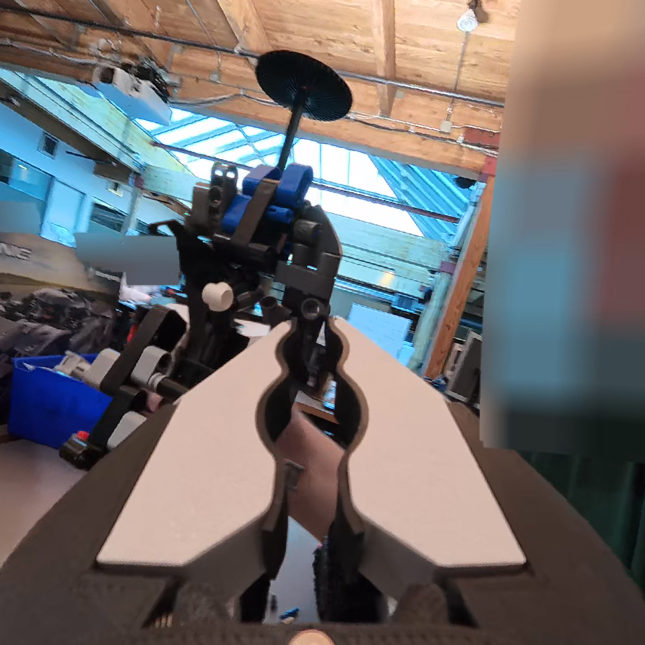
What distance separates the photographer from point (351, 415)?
0.099 metres

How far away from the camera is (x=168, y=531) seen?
0.064m

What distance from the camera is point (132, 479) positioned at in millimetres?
73

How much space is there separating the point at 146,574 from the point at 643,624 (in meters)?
0.068

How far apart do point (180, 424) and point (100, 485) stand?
1.9cm

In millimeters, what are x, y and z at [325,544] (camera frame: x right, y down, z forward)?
(1, 149, 268)

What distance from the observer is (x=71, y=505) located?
0.068m

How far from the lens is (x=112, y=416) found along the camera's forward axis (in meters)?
0.166

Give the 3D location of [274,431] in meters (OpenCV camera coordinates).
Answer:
(-0.012, 0.027, 0.101)

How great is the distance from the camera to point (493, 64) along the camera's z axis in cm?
374.7

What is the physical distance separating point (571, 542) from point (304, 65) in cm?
184.1

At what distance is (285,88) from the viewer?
1.794m

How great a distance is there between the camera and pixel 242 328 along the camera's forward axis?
0.660 ft

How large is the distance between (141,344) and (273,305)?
7.2 centimetres

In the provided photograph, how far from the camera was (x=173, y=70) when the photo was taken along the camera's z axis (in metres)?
4.895

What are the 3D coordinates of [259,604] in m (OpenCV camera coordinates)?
(-0.056, 0.251, 0.350)
